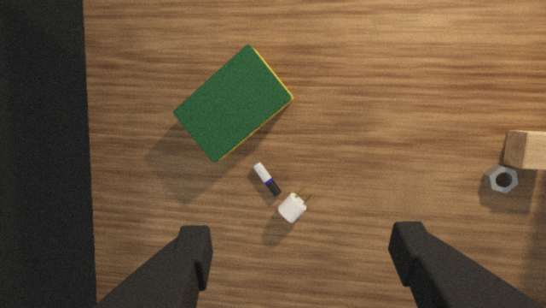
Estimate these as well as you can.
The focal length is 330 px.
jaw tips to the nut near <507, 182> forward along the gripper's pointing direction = 7.6 inches
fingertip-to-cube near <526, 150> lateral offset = right 9.3 inches
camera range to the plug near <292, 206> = 14.4 inches
